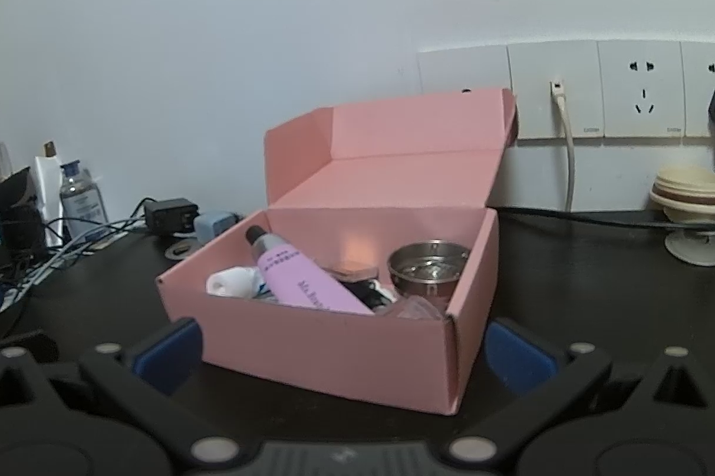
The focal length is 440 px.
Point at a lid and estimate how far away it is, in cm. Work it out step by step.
Location: (425, 150)
Endpoints: (264, 149), (504, 147)
Size in the image = √((504 - 264)² + (149 - 147)²) = 240 px
True size ≈ 20.0 cm
Distance from the camera = focal length × true size / size in the image = 440 × 20.0 / 240 = 36.7 cm
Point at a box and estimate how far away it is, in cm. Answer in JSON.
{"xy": [366, 179], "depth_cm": 34.9}
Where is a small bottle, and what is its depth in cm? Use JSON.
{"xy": [81, 201], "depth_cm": 63.4}
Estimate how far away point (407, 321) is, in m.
0.17
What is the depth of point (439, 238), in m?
0.28
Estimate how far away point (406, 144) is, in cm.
39.0
